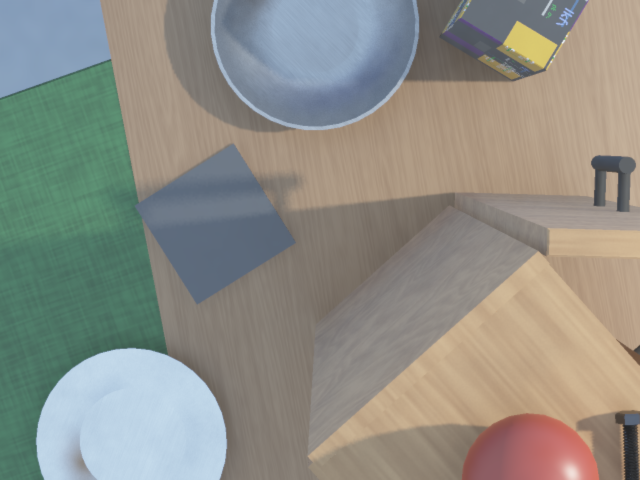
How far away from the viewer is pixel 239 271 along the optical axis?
144.4cm

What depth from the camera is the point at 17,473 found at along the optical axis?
1.460 m

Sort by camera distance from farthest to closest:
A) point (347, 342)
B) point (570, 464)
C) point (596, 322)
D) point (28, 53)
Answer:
point (28, 53)
point (347, 342)
point (596, 322)
point (570, 464)

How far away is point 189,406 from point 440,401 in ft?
2.070

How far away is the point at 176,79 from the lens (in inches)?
56.65

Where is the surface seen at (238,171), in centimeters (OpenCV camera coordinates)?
(-6.9, -5.8, 143.9)

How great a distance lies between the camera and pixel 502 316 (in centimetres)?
83.8

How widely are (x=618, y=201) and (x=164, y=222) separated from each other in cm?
47.8

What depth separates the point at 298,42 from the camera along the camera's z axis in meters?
1.433

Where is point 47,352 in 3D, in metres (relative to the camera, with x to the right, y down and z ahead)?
(-0.233, 0.096, 1.454)

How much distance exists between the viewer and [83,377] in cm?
144.1

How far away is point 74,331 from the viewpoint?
57.18 inches

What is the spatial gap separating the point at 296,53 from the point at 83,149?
0.651 feet

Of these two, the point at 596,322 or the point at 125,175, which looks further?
the point at 125,175

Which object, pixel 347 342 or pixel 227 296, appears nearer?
pixel 347 342

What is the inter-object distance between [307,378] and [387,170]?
0.190m

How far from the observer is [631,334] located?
1.450 meters
